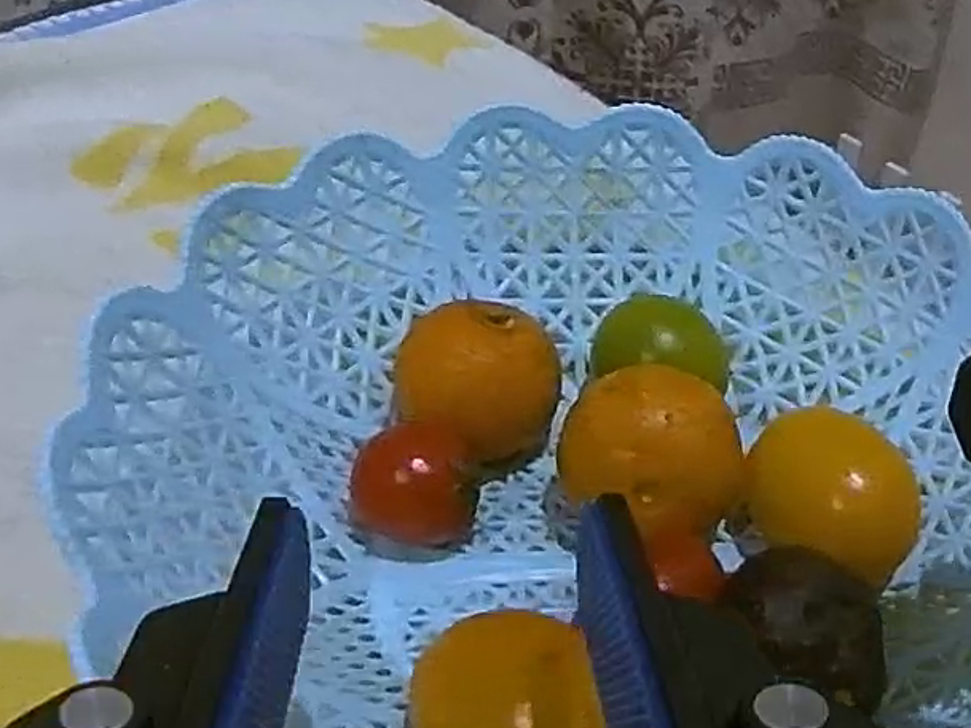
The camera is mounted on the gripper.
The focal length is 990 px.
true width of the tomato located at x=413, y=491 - 2.6 cm
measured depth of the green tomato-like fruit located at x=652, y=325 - 22.4 cm
